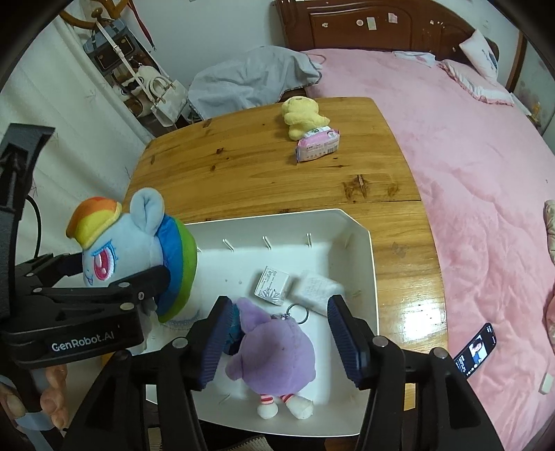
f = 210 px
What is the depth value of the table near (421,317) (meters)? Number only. 0.239
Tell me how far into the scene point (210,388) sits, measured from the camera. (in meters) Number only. 0.254
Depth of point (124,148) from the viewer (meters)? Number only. 0.548
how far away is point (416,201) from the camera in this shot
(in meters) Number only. 0.299
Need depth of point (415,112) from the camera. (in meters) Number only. 0.523
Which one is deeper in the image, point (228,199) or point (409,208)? point (228,199)
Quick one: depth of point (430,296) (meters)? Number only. 0.246
